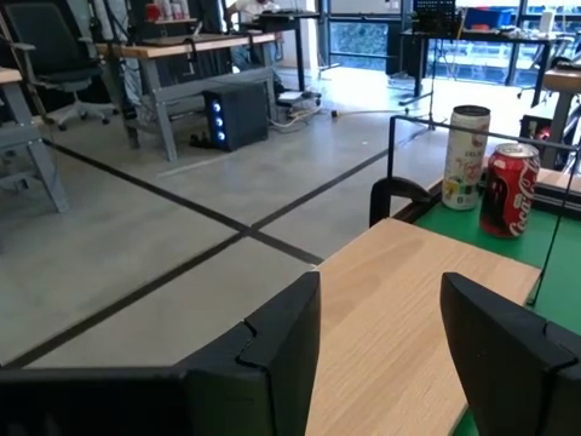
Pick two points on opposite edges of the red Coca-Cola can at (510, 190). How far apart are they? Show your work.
Physical size ≈ 6.6 cm
Edge pixels: (487, 186), (534, 194)
Size in the image = √((534 - 487)² + (194 - 186)²) = 48 px
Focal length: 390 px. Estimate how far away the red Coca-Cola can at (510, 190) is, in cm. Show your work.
Depth = focal length · physical size / size in the image = 390 · 6.6 / 48 = 53.6 cm
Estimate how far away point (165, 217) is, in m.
2.294
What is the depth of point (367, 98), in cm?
434.9
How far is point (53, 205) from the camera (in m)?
2.442
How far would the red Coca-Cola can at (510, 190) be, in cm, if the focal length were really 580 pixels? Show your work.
Depth = focal length · physical size / size in the image = 580 · 6.6 / 48 = 79.8 cm
